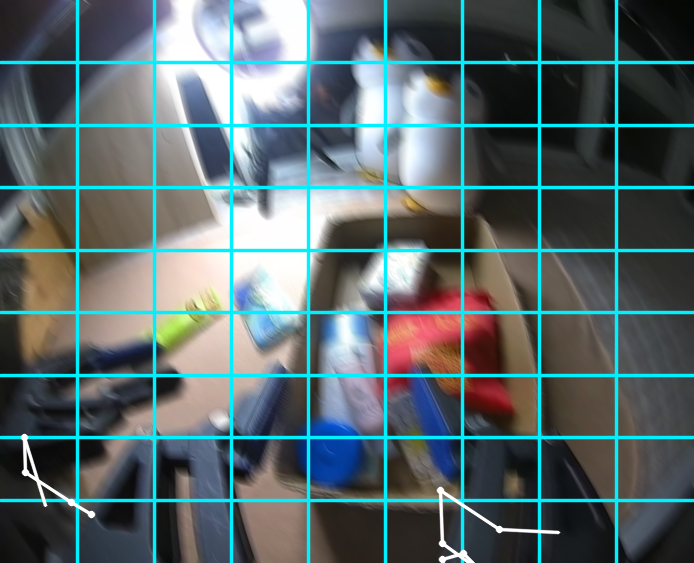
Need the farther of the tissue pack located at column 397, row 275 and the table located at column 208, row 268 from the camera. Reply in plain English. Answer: Of the pair the tissue pack located at column 397, row 275 and the table located at column 208, row 268, the one farther out is the table.
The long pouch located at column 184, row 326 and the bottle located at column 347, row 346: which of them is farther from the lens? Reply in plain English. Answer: Between the bottle located at column 347, row 346 and the long pouch located at column 184, row 326, the one that lies farther from the camera is the long pouch.
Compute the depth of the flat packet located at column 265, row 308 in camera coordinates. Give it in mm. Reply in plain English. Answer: The estimated depth of the flat packet located at column 265, row 308 from the camera is 295 mm.
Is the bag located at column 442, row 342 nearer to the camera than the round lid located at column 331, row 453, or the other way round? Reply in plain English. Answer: Between the bag located at column 442, row 342 and the round lid located at column 331, row 453, the nearer to the camera turns out to be the round lid.
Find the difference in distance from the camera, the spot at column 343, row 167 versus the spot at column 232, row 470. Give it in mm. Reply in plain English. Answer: The spot at column 343, row 167 is more remote from the camera than the spot at column 232, row 470 by 443 mm.
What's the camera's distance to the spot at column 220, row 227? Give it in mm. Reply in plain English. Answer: The scene depth at the spot at column 220, row 227 is 447 mm.
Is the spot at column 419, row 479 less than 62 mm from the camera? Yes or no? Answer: no
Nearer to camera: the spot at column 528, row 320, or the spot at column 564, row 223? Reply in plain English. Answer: The spot at column 528, row 320 and the spot at column 564, row 223 differ in depth, and the closer of them is the spot at column 528, row 320.
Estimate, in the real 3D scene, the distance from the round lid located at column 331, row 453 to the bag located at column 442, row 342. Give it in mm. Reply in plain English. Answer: The estimated distance from the bag located at column 442, row 342 to the round lid located at column 331, row 453 is 109 mm.
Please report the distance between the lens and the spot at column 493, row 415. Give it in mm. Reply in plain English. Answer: The distance between the camera and the spot at column 493, row 415 comes out to 172 mm.
